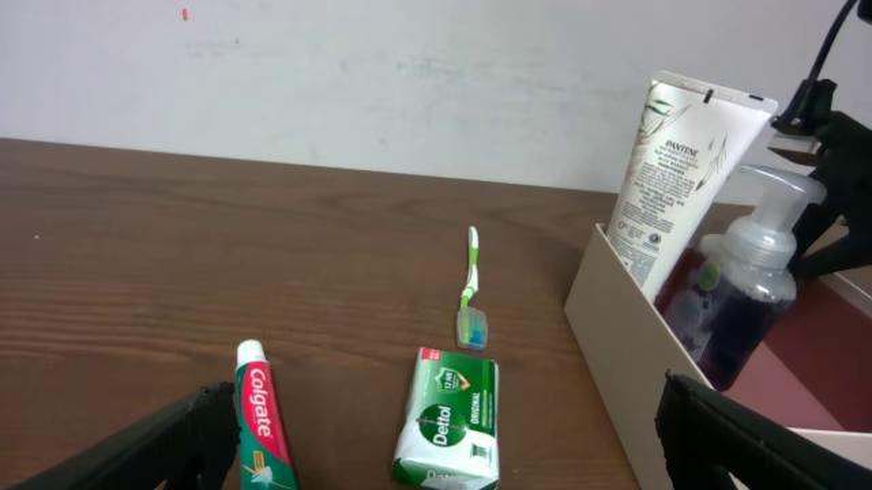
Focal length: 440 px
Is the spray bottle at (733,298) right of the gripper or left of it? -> right
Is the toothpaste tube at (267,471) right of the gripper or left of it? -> left
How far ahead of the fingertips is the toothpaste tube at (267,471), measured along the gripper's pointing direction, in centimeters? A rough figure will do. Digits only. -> 8
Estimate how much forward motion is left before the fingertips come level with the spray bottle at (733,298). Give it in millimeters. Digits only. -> 187
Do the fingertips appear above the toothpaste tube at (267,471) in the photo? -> yes
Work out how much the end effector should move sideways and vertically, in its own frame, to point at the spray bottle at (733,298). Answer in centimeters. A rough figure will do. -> 20 right / 9 down
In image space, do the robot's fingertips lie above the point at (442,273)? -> no
